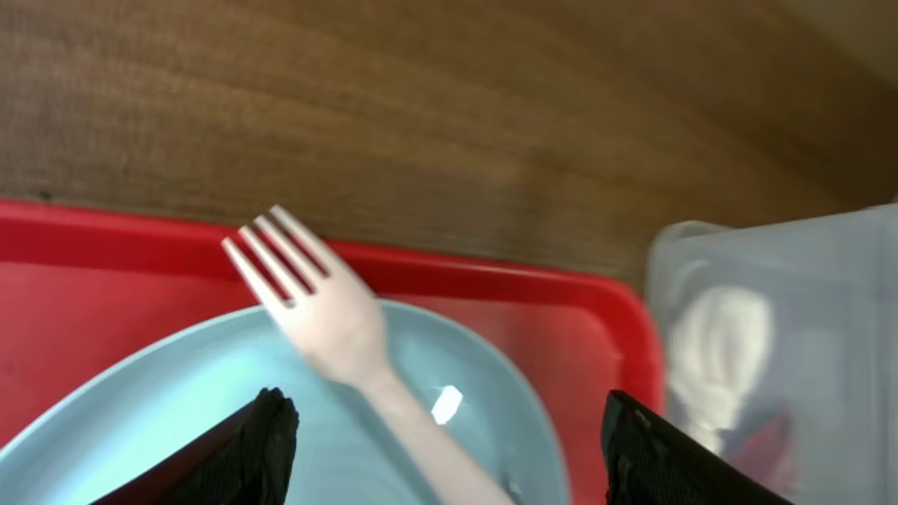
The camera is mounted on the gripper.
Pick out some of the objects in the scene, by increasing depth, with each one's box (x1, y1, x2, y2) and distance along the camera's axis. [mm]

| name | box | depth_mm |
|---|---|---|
| red tray | [0, 201, 662, 504] | 116 |
| light blue plate | [0, 302, 570, 505] | 119 |
| white plastic fork | [222, 206, 514, 505] | 125 |
| clear plastic container | [647, 205, 898, 505] | 169 |

